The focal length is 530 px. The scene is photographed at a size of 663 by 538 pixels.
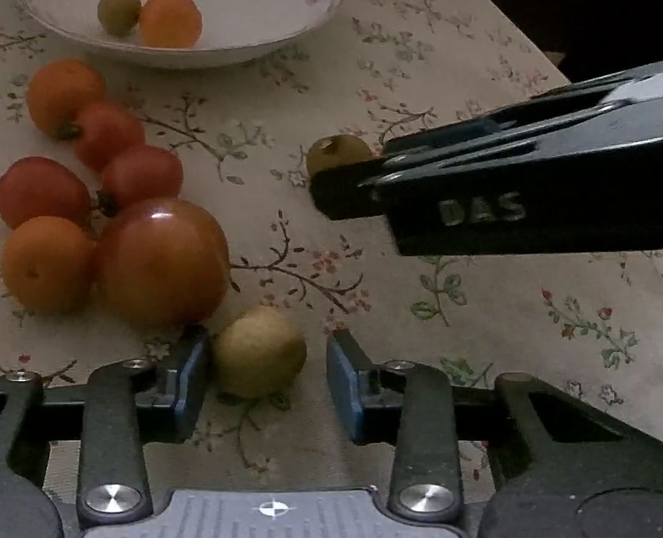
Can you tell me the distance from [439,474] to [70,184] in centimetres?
15.6

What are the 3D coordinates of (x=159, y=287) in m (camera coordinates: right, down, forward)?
(-0.048, 0.006, 0.145)

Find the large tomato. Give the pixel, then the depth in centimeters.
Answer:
(163, 262), 14.5 centimeters

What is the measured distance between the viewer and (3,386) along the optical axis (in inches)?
3.47

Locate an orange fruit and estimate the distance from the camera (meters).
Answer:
(45,263), 0.145 meters

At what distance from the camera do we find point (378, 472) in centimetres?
15.9

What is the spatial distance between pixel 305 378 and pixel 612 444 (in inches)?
4.50

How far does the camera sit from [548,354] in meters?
0.20

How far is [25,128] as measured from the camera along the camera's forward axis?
0.665ft

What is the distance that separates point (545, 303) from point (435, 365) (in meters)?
0.06

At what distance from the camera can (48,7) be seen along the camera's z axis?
22.7 cm

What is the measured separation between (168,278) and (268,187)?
0.08 metres

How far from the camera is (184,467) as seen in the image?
0.476ft

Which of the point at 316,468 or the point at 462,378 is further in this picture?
the point at 462,378

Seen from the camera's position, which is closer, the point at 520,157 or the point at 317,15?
the point at 520,157

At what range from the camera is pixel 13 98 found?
0.21 metres

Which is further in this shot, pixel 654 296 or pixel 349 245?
pixel 654 296

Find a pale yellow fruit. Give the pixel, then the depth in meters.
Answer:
(259,352), 0.147 meters

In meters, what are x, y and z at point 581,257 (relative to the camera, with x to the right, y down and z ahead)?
(0.119, -0.003, 0.232)

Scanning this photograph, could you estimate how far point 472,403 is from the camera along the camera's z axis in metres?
0.10
